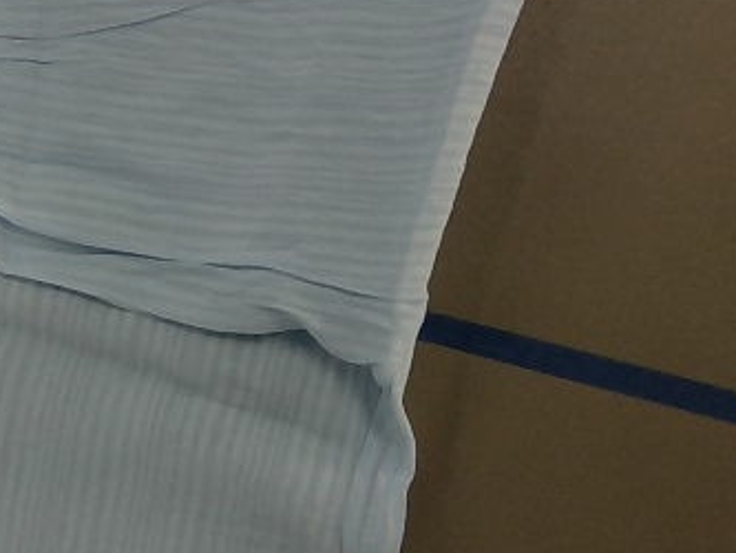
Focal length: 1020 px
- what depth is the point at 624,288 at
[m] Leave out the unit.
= 0.340
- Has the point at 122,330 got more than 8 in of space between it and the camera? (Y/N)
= Y
